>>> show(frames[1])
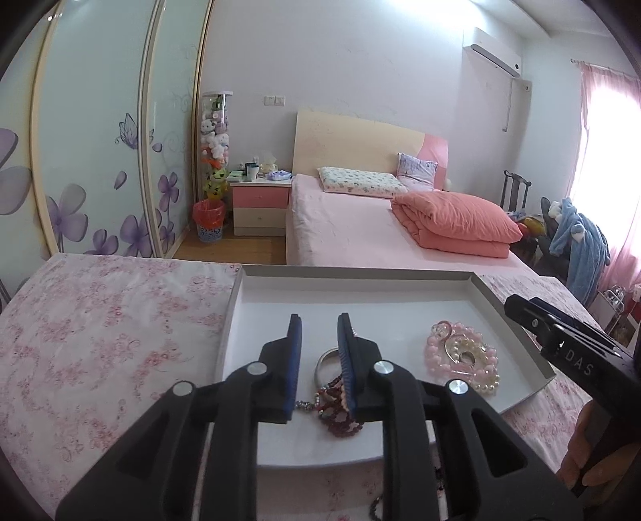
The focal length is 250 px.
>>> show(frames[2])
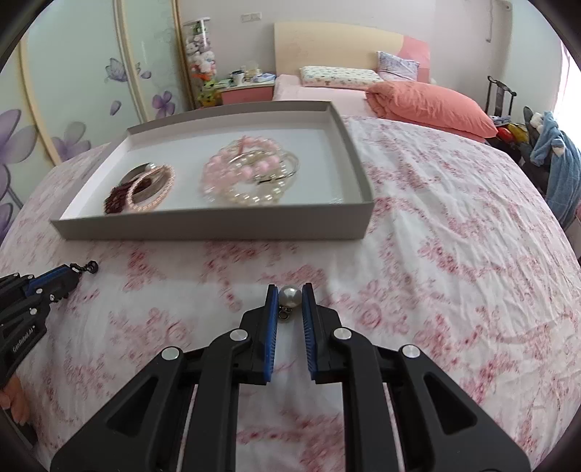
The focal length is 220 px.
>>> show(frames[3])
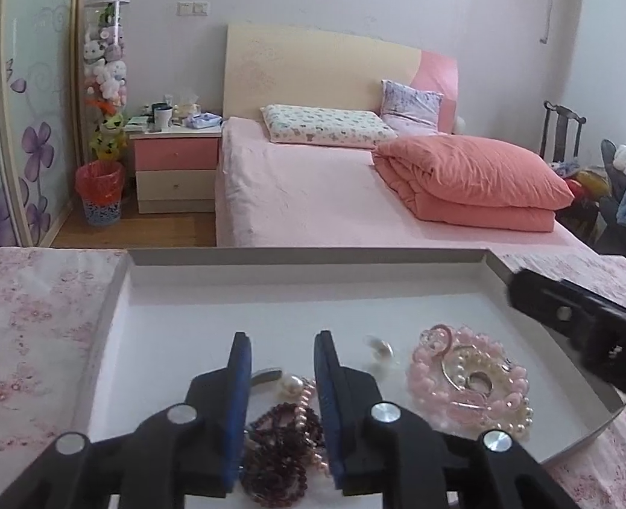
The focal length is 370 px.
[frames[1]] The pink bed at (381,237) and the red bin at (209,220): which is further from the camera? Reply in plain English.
Between the red bin at (209,220) and the pink bed at (381,237), the one that lies farther from the camera is the red bin.
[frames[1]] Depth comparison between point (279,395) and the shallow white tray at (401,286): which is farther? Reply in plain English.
Of point (279,395) and the shallow white tray at (401,286), the one with the larger depth is the shallow white tray at (401,286).
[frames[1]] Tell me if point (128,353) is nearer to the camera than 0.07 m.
nope
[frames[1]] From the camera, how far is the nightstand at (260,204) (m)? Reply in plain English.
From the look of it, the nightstand at (260,204) is 1.80 m from the camera.
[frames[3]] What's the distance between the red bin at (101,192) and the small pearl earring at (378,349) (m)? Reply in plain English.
The straight-line distance between the red bin at (101,192) and the small pearl earring at (378,349) is 1.75 m.
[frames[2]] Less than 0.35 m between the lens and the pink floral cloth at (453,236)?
yep
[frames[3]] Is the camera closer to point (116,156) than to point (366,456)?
nope
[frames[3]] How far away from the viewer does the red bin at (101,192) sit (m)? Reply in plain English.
The red bin at (101,192) appears at a camera distance of 1.58 m.
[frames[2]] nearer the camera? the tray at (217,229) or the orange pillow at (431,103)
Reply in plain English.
Of the tray at (217,229) and the orange pillow at (431,103), the shallower in depth is the tray.
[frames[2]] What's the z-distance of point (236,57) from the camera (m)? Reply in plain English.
Seen from the camera, point (236,57) lies at a depth of 1.52 m.
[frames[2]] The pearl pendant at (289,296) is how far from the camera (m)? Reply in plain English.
From the lens, the pearl pendant at (289,296) is about 0.12 m away.
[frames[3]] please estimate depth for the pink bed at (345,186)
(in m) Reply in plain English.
The camera sees the pink bed at (345,186) at a depth of 1.33 m.
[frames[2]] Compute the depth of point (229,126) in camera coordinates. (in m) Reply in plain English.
Point (229,126) is at a depth of 0.27 m.
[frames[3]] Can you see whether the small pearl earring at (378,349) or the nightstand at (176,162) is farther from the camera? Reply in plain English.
When the small pearl earring at (378,349) and the nightstand at (176,162) are compared by camera distance, the farther is the nightstand.
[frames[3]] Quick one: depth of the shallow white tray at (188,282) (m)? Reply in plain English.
The shallow white tray at (188,282) is at a depth of 0.26 m.
